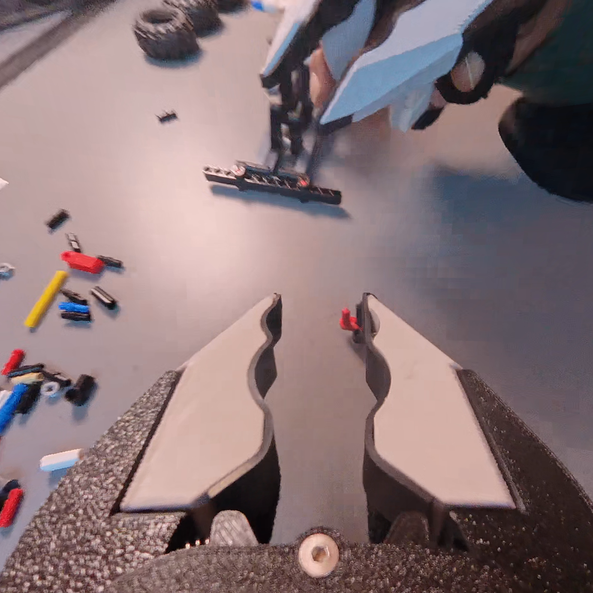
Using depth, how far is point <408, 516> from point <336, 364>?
Between point <408, 516> and point <336, 364>, the distance is 13.9 cm.
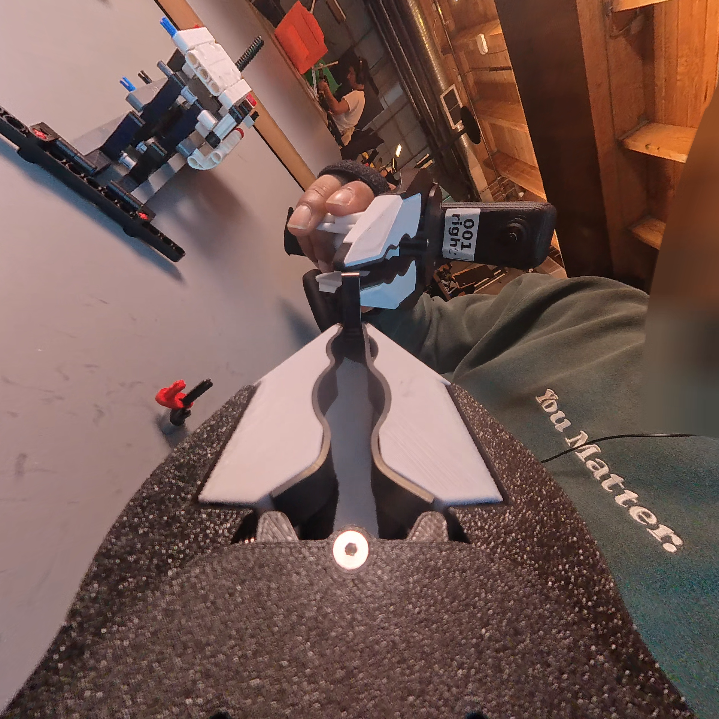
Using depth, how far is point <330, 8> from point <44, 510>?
Between point <330, 8> and point <44, 510>, the distance is 512.6 cm.
